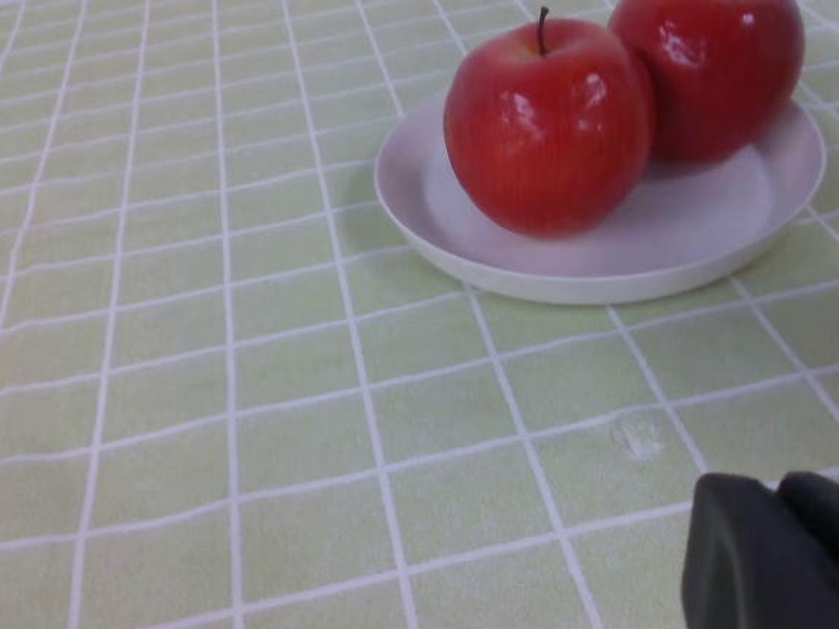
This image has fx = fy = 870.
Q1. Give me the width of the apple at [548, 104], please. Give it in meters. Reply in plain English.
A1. That'd be about 0.077 m.

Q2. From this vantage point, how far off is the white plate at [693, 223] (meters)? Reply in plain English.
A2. Maybe 0.353 m.

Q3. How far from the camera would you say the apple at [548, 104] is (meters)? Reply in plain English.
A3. Somewhere near 0.302 m.

